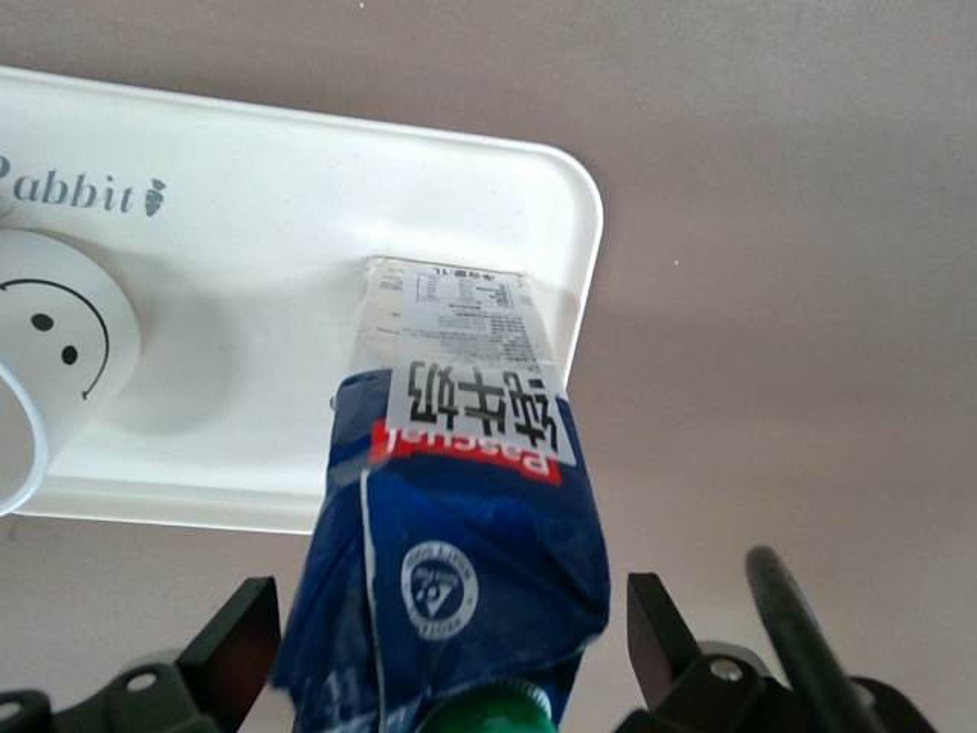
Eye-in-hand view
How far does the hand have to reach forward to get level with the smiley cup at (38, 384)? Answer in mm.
47 millimetres
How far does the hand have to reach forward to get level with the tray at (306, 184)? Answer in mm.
103 millimetres
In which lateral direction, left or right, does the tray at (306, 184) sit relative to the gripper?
left
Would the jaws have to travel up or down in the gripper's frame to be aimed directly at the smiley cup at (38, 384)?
up
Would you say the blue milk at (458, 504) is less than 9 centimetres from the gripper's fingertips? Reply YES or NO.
YES
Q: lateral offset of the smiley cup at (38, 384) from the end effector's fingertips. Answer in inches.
left by 5.8 inches
